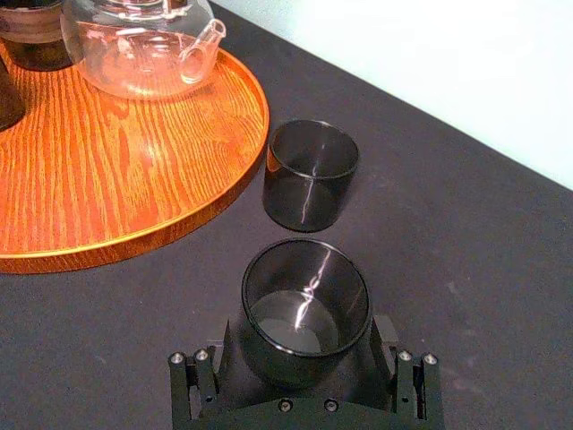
Q1. At what distance from the camera does the spot at pixel <471, 45> appear? A rough figure will do. Say it as you would aloud.
A1. thirty-five centimetres

Q2. What's the 3D distance the spot at pixel <181, 171> to the spot at pixel <448, 404>? A rough figure will do. Say it as you would aloud.
A2. twenty-five centimetres

Q3. What's the distance between the spot at pixel <471, 45> and the spot at pixel <73, 212>? A rough figure will do. Say it as you would aloud.
A3. thirty-nine centimetres

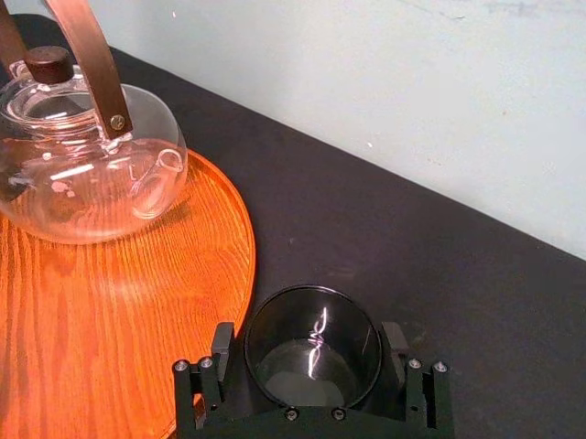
Q4. At what distance from the camera does the spot at pixel <548, 23> appear? A rough figure will do. Say it as you would aloud.
A4. twenty-two centimetres

Q5. What's the 3D distance the spot at pixel <360, 55> to the spot at pixel <548, 23>? A rough figure will do. Say it as you would aloud.
A5. fourteen centimetres

Q6. What's the distance between the spot at pixel <543, 394> and the spot at pixel <320, 39>? A rough figure will do. Say it as you would aloud.
A6. thirty-two centimetres

